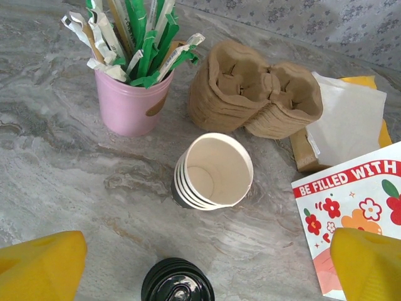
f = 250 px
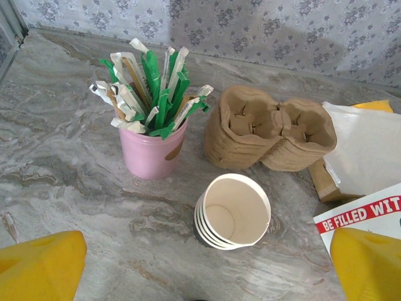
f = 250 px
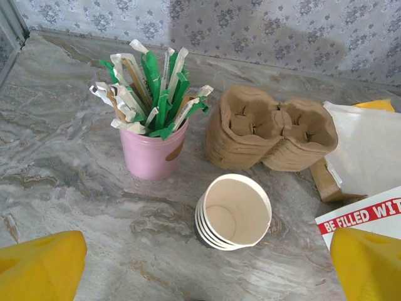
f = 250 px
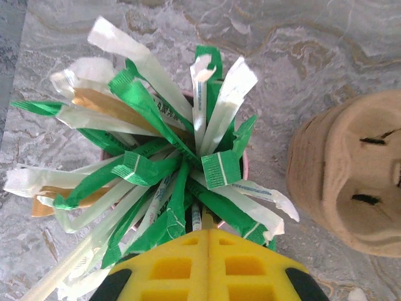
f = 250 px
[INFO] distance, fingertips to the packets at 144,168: 1.7 in.
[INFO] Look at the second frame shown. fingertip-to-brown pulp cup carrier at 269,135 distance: 13.1 in.
